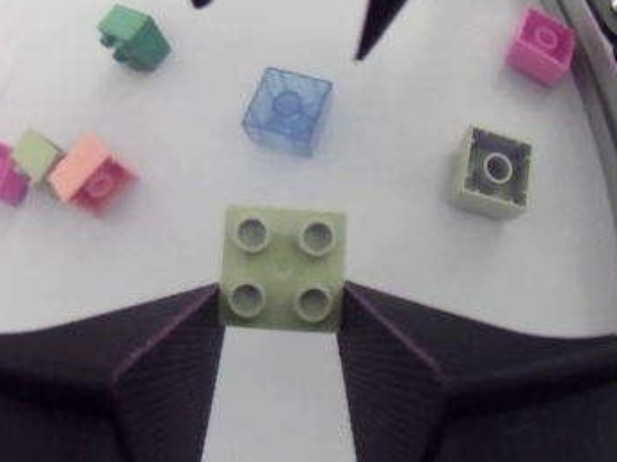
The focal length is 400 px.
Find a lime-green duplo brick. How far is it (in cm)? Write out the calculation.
Location: (287, 263)
Edges: (278, 330), (286, 207)
Span in the image = √((286 - 278)² + (330 - 207)²) = 123 px
Real span ≈ 3.0 cm
Distance = focal length · real span / span in the image = 400 · 3.0 / 123 = 9.8 cm
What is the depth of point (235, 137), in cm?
19.7
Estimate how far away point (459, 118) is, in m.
0.183
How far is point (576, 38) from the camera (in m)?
0.169
